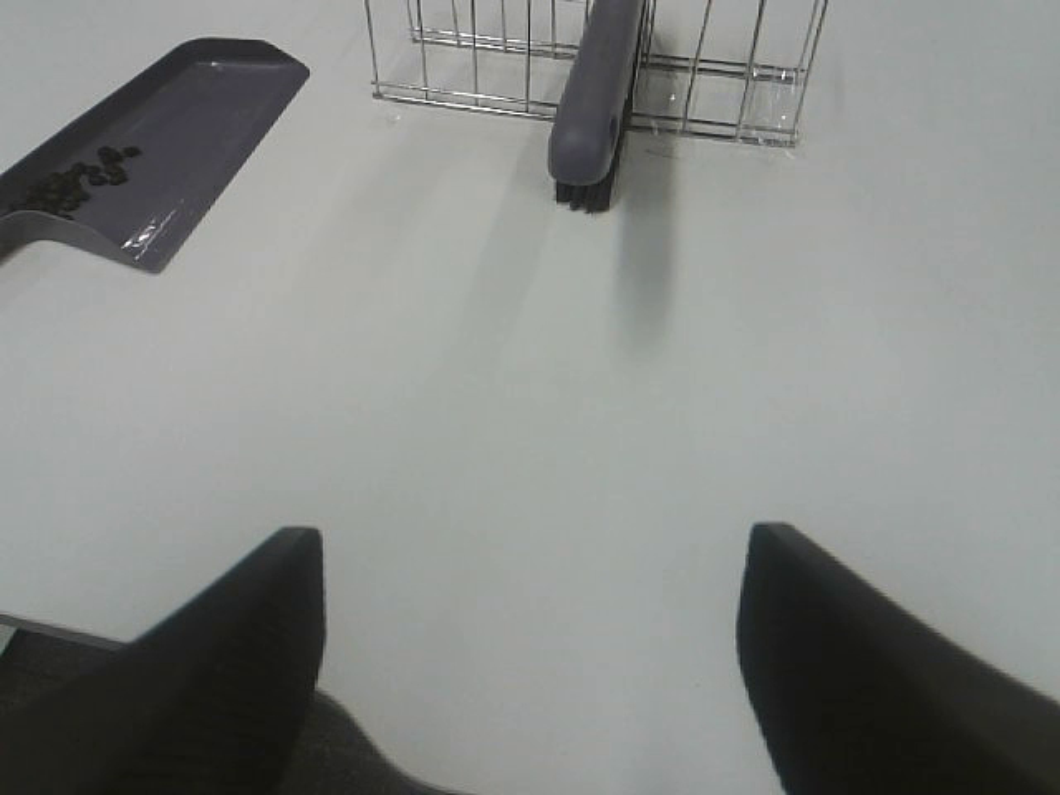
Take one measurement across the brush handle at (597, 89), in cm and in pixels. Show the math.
True size: about 2.7 cm
Edges: (567, 82), (625, 97)
Size in the image = sqrt((625 - 567)^2 + (97 - 82)^2) = 60 px
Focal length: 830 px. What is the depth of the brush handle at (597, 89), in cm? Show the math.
Distance from the camera = focal length * true size / size in the image = 830 * 2.7 / 60 = 37.4 cm
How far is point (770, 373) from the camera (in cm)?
44.1
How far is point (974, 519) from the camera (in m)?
0.387
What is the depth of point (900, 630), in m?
0.088
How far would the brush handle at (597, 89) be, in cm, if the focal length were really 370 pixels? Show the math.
Distance from the camera = focal length * true size / size in the image = 370 * 2.7 / 60 = 16.7 cm
